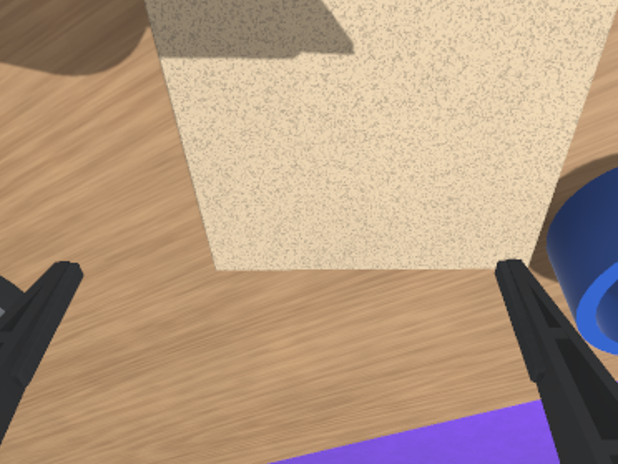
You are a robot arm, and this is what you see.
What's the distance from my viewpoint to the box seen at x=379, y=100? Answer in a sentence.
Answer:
I'd say 18.9 centimetres.
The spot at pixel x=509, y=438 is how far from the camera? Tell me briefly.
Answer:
Somewhere near 203.7 centimetres.
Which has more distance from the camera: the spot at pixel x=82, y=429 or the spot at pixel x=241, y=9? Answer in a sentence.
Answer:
My answer is the spot at pixel x=82, y=429.
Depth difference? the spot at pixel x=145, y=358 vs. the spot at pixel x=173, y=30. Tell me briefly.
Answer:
by 18.7 centimetres
